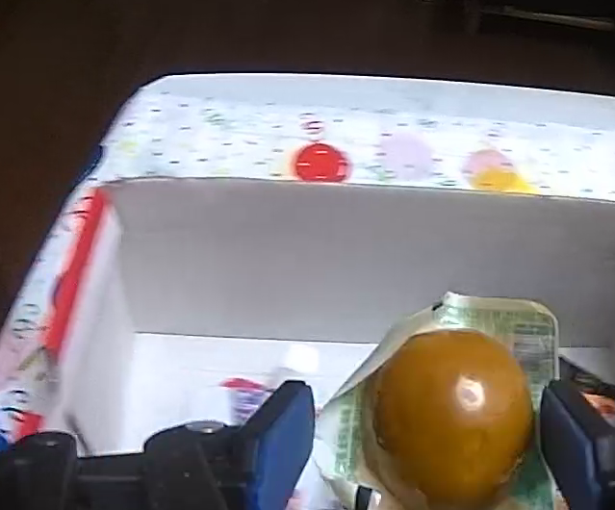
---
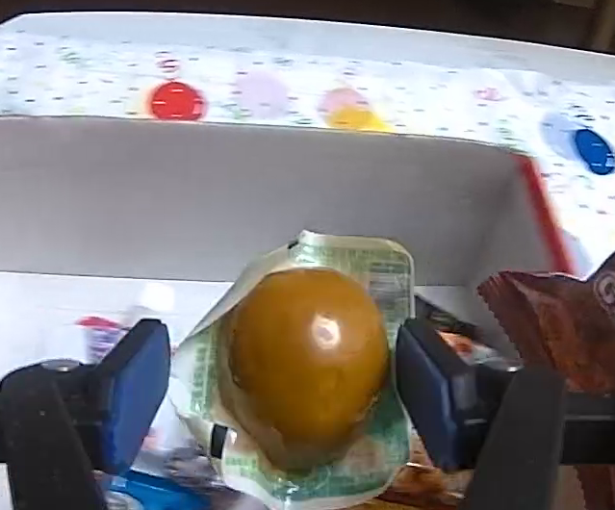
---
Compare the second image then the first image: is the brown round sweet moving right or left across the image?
Right
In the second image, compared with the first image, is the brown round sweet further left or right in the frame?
Left
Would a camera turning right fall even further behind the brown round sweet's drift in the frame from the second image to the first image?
No
